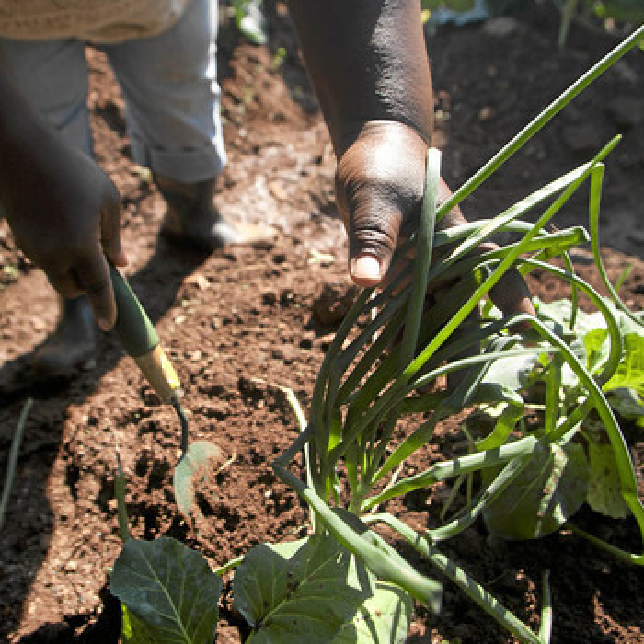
The 3D distance between the hand tool at (148, 350) and the spot at (65, 195) comes to 0.18 meters.
The nearer to the camera, of the hand tool and the spot at (59, 506), is the hand tool.
The spot at (65, 195) sits 0.66 meters from the camera.
